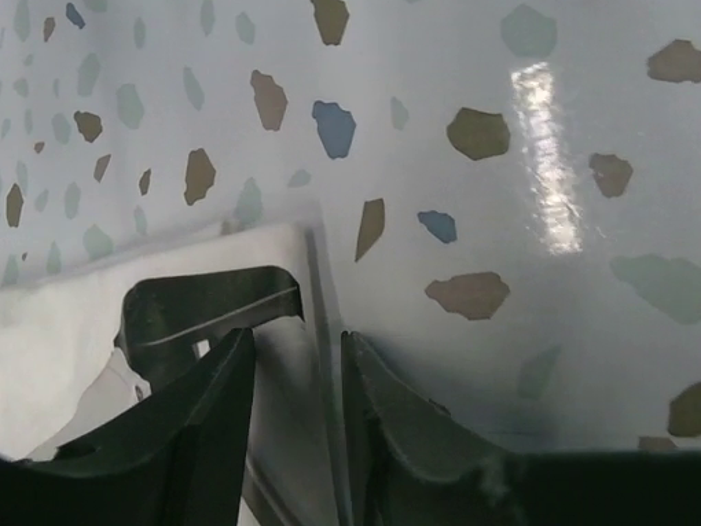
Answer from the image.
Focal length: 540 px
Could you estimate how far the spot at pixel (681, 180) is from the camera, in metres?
0.110 metres from the camera.

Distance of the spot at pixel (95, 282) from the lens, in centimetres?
About 18.2 centimetres.

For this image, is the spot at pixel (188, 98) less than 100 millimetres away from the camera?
No.

